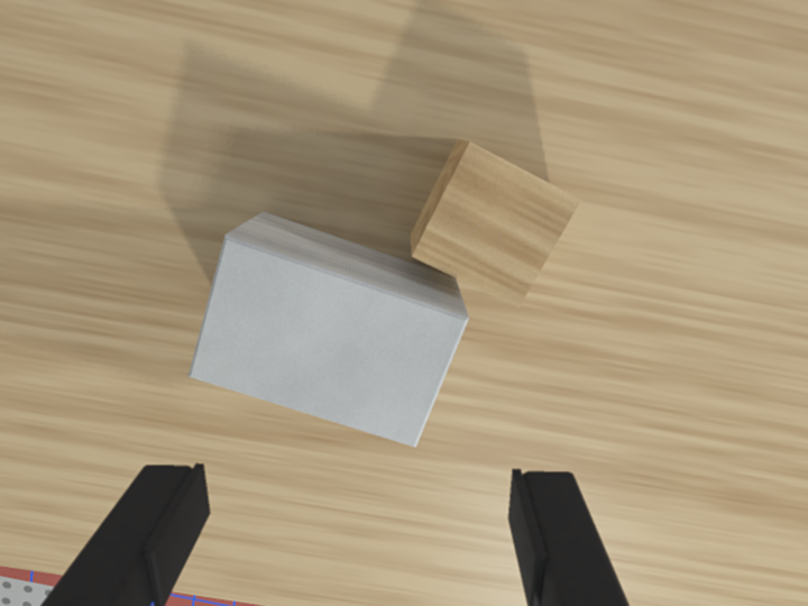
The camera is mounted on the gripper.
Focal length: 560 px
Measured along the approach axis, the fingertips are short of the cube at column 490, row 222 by 9.6 cm.
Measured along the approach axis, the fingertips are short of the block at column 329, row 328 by 8.2 cm.
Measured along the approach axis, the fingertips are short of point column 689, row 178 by 13.8 cm.
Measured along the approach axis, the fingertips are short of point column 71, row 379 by 13.0 cm.
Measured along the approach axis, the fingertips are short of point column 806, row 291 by 13.7 cm.
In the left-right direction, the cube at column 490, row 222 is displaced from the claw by 3.4 cm right.
